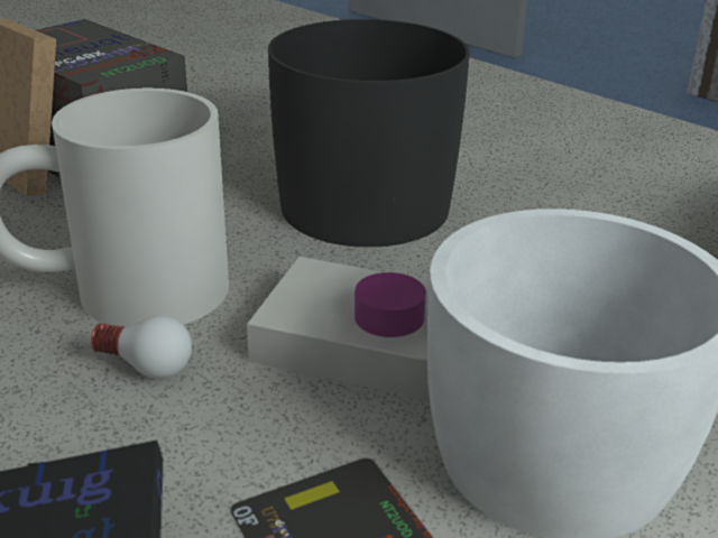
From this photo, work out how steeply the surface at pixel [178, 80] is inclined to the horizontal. roughly 90 deg
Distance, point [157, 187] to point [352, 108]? roughly 4.1 inches
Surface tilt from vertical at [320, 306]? roughly 90 deg
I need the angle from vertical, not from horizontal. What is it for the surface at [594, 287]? roughly 2 deg
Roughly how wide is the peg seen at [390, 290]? roughly 1.1 inches
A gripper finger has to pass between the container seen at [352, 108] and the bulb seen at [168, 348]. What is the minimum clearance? roughly 4.4 inches
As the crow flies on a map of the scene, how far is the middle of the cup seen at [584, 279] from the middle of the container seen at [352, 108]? roughly 8.1 inches
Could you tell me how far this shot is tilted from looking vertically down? roughly 59 deg
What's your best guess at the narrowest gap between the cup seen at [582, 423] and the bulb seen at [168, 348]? roughly 3.9 inches
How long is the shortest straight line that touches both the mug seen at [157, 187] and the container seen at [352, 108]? roughly 1.8 inches
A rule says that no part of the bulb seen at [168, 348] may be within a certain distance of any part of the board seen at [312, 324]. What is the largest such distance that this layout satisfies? roughly 0.9 inches
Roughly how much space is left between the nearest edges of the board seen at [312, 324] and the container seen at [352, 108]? roughly 1.8 inches
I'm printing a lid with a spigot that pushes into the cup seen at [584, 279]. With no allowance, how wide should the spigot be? roughly 3.5 inches
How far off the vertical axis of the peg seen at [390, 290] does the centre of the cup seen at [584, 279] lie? roughly 3.3 inches
